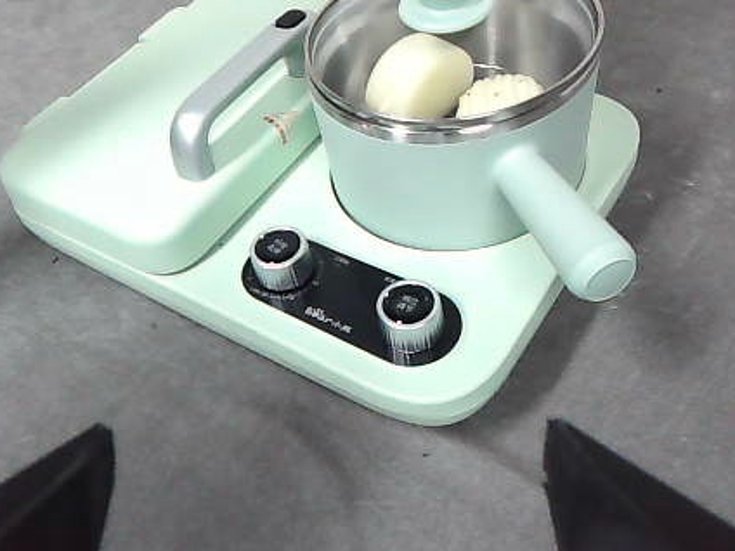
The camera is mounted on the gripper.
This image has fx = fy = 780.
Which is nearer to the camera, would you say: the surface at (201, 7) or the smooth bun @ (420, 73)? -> the smooth bun @ (420, 73)
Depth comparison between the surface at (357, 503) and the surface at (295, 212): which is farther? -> the surface at (295, 212)
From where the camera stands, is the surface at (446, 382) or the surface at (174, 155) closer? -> the surface at (446, 382)
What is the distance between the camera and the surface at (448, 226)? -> 42.0 cm
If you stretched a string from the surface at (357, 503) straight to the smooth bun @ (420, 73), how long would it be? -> 23.5 cm
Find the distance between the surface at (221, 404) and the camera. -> 45.7 cm
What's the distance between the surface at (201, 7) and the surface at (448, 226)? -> 29.5 cm
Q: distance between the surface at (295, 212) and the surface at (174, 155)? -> 7.9 cm
